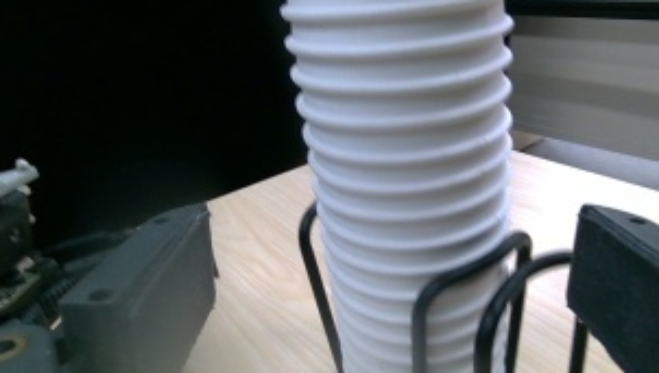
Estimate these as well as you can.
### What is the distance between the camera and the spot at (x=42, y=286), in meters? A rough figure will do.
0.26 m.

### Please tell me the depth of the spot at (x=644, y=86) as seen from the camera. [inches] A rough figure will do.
52 in.

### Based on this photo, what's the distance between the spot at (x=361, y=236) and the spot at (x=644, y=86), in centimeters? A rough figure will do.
147 cm.

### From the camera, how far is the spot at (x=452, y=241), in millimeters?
182 mm.

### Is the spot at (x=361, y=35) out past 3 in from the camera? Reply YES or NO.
YES.

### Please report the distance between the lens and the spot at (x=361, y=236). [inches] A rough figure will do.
8 in.

